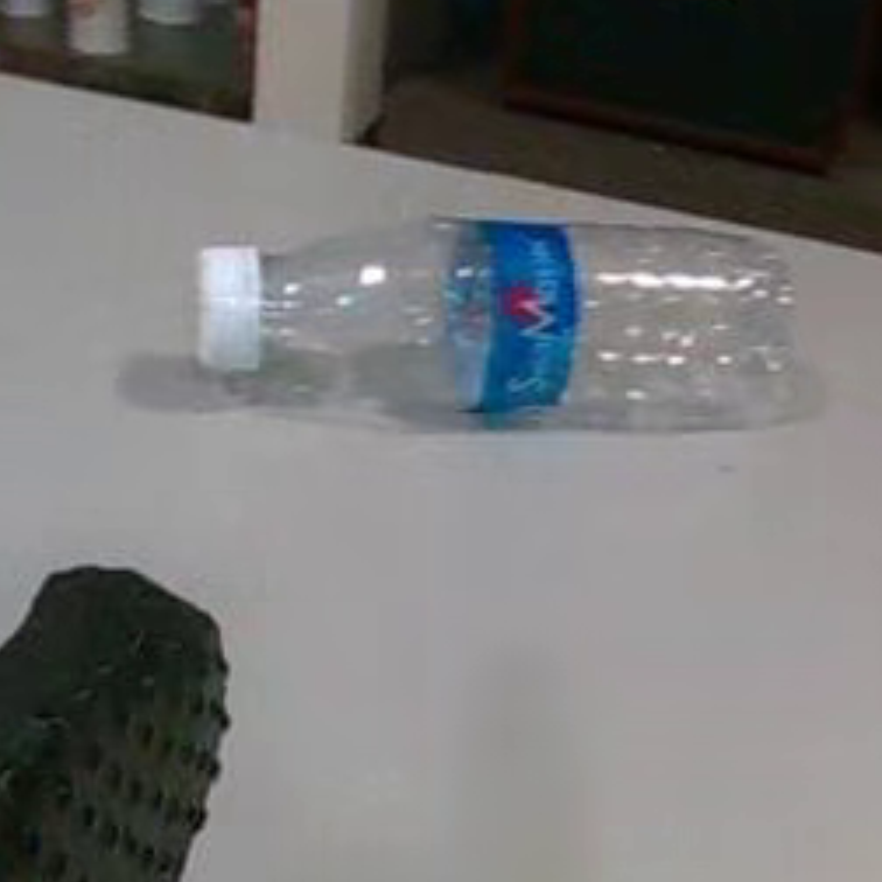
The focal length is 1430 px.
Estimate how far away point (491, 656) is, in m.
0.29
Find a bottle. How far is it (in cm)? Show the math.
Position in the image: (442, 320)
Endpoints: (199, 313), (790, 332)
Apparent size = sqrt((790 - 199)**2 + (332 - 313)**2) = 591 px
True size ~ 15.7 cm
Distance from the camera = focal length * true size / apparent size = 1430 * 15.7 / 591 = 38.0 cm
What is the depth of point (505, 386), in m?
0.36
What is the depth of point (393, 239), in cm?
36.3
